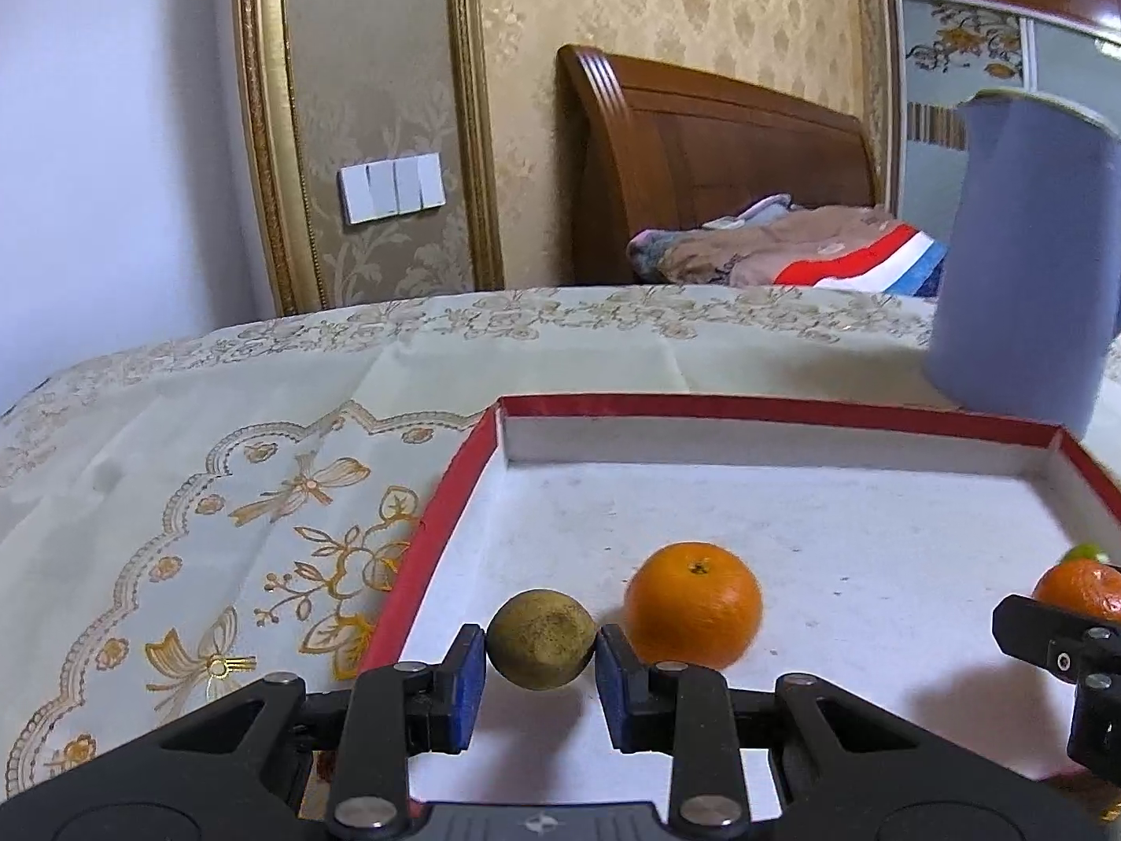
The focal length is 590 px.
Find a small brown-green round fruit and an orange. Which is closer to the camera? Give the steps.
Small brown-green round fruit: pixel (541, 638), depth ≈ 13.8 cm
Orange: pixel (692, 603), depth ≈ 16.2 cm
Compare the depths: 13.8 < 16.2
Answer: small brown-green round fruit
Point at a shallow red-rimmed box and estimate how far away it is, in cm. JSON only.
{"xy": [435, 517], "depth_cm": 20.3}
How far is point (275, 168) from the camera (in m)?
0.64
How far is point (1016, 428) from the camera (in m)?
0.23
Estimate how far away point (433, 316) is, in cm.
48.8
